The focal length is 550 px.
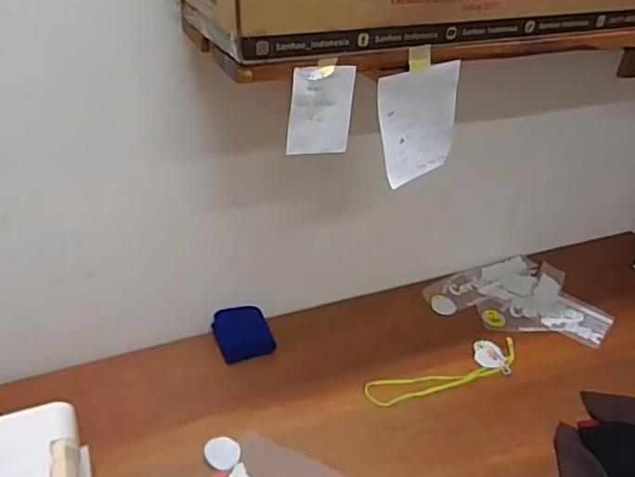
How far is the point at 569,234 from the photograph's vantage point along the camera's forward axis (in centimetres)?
152.3

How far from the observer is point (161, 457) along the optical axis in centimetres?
93.3

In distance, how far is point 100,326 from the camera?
3.630 feet

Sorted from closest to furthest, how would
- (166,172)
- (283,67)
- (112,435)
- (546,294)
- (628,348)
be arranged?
(283,67) < (112,435) < (166,172) < (628,348) < (546,294)

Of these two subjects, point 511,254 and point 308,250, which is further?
point 511,254

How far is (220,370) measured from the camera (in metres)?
1.097

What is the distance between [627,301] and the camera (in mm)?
1337

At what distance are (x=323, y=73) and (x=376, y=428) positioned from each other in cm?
66.3

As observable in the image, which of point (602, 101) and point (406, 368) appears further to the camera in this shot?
point (602, 101)

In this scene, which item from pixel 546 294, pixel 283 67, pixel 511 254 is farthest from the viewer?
pixel 511 254

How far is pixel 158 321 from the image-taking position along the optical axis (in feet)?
3.782

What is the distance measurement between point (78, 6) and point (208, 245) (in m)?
0.508

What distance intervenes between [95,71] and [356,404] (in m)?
0.760

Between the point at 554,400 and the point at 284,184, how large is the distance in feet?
2.220

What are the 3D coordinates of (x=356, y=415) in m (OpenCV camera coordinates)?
(0.072, 0.326, 1.034)

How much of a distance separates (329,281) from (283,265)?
0.353ft

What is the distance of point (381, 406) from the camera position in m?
1.052

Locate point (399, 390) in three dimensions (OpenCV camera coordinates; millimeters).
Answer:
(158, 294, 1084)

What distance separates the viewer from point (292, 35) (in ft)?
1.947

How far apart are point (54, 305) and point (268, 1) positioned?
0.750 m

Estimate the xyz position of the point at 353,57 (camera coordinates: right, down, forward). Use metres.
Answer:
(0.041, -0.210, 0.639)

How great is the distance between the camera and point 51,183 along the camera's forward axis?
94.8 cm

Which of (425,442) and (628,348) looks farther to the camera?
(628,348)
